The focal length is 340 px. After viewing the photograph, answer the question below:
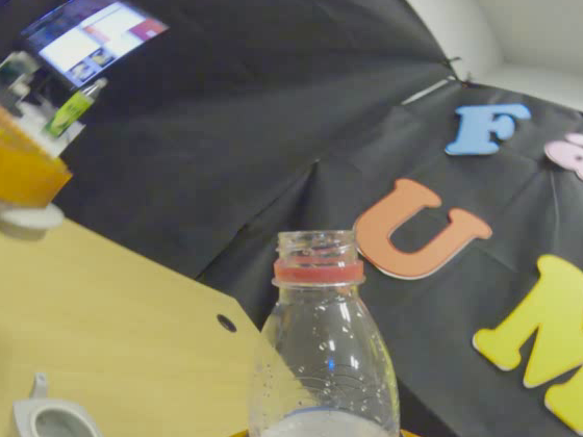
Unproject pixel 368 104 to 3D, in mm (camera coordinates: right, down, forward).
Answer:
(288, -538, 1269)

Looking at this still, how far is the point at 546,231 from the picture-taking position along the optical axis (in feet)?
2.176

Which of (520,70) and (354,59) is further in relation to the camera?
(520,70)

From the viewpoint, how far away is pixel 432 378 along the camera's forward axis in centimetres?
55.2

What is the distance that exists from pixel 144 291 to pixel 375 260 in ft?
1.845

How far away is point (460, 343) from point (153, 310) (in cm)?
62.3

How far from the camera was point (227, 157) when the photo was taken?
1094 millimetres

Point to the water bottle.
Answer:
[324, 395]

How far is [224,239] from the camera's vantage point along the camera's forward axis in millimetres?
1153

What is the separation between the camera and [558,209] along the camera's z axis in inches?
27.04

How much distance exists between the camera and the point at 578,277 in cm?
53.6

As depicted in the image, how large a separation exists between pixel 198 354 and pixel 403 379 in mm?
416

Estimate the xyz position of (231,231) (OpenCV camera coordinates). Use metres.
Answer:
(-0.209, 0.046, 1.157)

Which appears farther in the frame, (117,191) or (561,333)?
(117,191)

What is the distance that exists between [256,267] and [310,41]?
95.3cm

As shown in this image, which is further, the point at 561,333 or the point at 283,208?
the point at 283,208

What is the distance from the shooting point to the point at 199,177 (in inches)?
42.00

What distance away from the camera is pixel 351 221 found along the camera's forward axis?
969 mm
